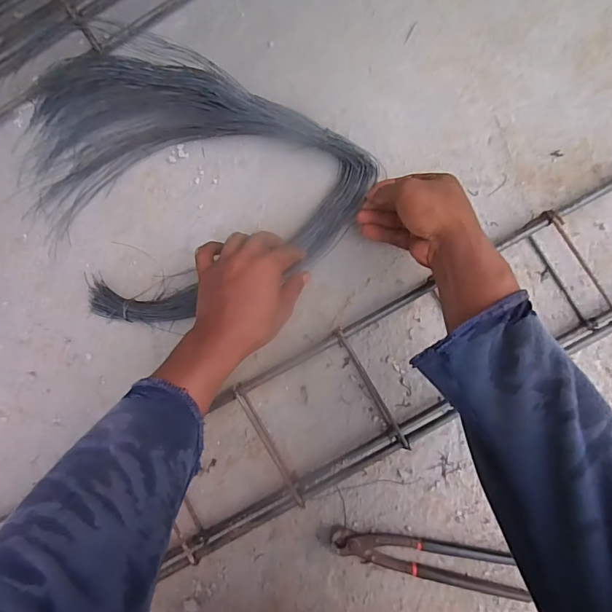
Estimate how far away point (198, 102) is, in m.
0.51
